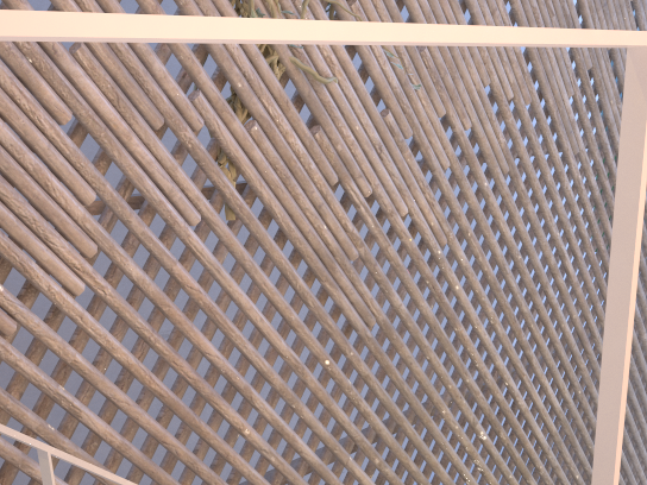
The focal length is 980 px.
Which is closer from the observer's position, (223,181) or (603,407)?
(603,407)

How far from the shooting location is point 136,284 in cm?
215

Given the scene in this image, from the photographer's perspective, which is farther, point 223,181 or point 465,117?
point 465,117

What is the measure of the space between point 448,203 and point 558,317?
0.95 metres

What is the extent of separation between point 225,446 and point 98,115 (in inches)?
31.3

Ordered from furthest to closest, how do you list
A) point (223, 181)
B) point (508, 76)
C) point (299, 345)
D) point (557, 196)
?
point (557, 196) > point (508, 76) > point (299, 345) > point (223, 181)

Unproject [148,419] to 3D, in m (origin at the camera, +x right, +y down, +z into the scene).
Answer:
(-0.39, 0.38, 2.15)

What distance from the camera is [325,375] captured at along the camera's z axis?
9.11 feet

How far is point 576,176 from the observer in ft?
12.6

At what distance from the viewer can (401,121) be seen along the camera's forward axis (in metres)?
2.90

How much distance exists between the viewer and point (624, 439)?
4.56 metres

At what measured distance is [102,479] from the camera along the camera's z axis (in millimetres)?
2049

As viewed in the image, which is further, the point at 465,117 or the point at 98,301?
the point at 465,117

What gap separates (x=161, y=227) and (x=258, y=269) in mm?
1647

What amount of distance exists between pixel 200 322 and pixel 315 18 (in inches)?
72.3

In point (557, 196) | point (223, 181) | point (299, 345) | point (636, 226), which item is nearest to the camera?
point (636, 226)

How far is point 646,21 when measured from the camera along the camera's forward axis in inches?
165

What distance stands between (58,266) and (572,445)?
2760mm

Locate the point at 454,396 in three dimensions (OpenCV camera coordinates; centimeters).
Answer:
(44, 50, 325)

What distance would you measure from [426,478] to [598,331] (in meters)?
1.47

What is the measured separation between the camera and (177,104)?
2.23 meters

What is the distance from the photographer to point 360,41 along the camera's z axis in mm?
479

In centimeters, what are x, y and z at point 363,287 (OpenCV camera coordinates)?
(11, 13, 279)
